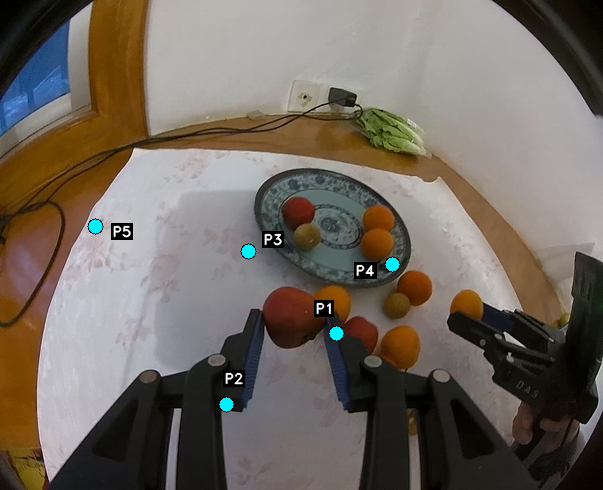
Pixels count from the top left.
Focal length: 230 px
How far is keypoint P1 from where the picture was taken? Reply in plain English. Looks like 9.6 centimeters.
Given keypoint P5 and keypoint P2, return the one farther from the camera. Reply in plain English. It's keypoint P5.
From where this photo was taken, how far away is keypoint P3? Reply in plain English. It's 20.8 centimeters away.
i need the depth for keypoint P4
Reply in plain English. Roughly 21.9 centimeters from the viewpoint.
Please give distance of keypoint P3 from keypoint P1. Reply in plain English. Roughly 13.3 centimeters.
